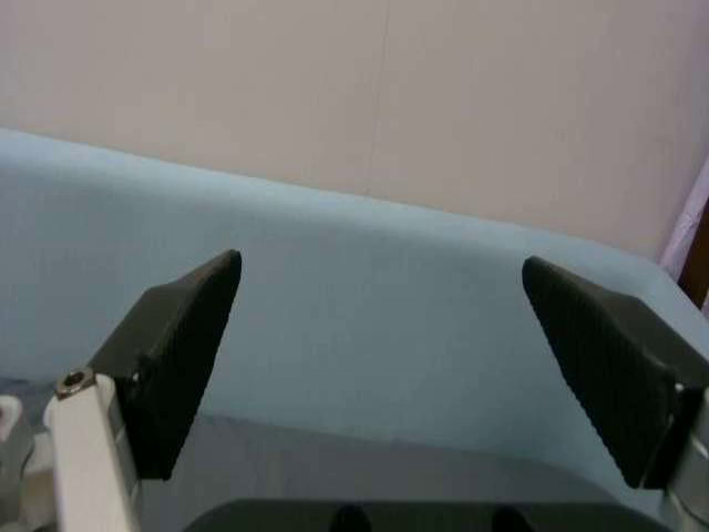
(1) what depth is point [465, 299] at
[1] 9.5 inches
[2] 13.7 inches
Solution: 2
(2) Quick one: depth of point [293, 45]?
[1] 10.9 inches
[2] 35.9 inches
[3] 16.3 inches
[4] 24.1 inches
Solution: 3
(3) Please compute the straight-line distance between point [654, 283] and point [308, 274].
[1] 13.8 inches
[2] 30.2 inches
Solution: 1
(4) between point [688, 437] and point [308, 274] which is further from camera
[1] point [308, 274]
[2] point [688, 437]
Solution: 1
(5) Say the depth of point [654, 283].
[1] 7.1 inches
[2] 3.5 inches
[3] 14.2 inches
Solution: 3
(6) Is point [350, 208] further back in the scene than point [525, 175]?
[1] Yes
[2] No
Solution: 2
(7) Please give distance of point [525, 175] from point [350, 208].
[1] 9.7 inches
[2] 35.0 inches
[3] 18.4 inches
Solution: 1
